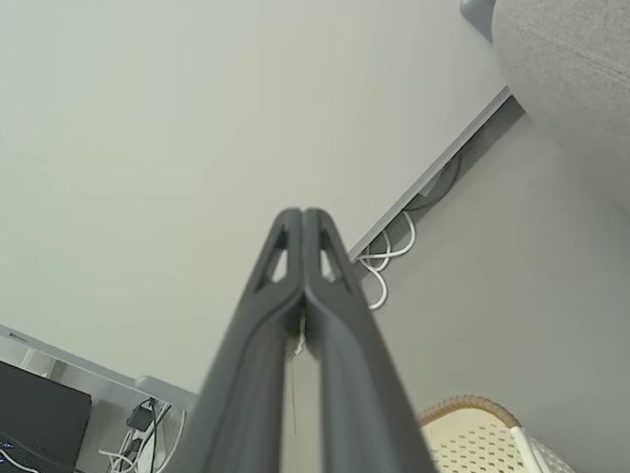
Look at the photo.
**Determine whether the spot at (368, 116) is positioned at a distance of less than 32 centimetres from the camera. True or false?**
false

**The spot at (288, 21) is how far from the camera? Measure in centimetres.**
64.2 centimetres or so.

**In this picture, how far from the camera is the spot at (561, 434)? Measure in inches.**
The depth is 20.4 inches.

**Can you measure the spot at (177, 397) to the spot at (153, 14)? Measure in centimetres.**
approx 78.8 centimetres

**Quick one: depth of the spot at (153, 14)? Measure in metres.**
0.612 metres, roughly.

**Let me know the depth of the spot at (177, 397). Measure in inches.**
Roughly 40.5 inches from the viewpoint.

